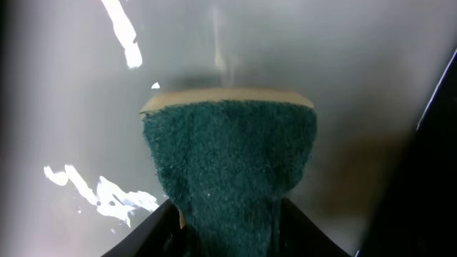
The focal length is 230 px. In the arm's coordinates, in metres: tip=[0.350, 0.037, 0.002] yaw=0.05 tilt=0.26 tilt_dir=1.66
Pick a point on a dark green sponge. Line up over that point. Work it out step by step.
Dark green sponge: at (230, 145)
Going straight down, the gripper lands at: (226, 211)
Gap right in the picture ≈ 0.001 m
Gap up in the picture ≈ 0.033 m
Picture right, in the arm's axes = (cos(yaw), sin(yaw)) = (cos(0.05), sin(0.05)) = (0.999, 0.050)
Picture up, in the arm's axes = (-sin(yaw), cos(yaw)) = (-0.050, 0.999)
Move = gap right × picture right + gap up × picture up = 0.001 × (0.999, 0.050) + 0.033 × (-0.050, 0.999) = (-0.001, 0.033) m
New position = tip + move = (0.350, 0.037) + (-0.001, 0.033) = (0.349, 0.070) m
Length of the move = √((-0.001)² + 0.033²) = 0.033 m
Lined up before the move (within 0.02 m)? 0.033 ≥ 0.02, so no
